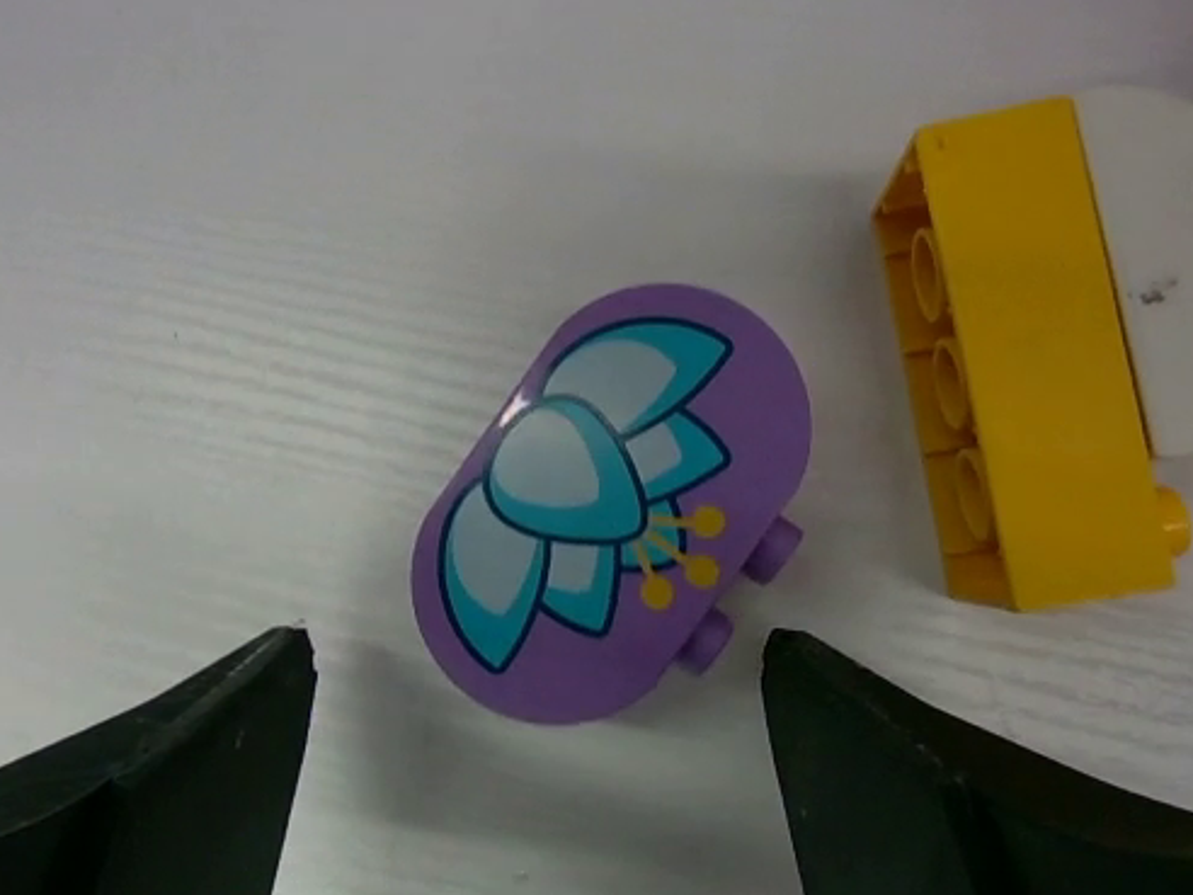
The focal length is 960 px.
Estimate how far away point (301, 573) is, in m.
0.164
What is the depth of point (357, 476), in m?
0.163
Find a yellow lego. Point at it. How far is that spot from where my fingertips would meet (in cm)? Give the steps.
Where the fingertips would meet: at (532, 651), depth: about 14.9 cm
Yellow lego: at (1055, 515), depth: about 11.7 cm
Forward = object depth - fingertip depth = 11.7 - 14.9 = -3.2 cm
Right of the fingertips: about 6.5 cm
Down from the fingertips: about -2.1 cm
Distance = sqrt(forward^2 + right^2 + down^2) = sqrt((-3.2)^2 + 6.5^2 + (-2.1)^2) = 7.5 cm
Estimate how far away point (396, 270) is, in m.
0.164
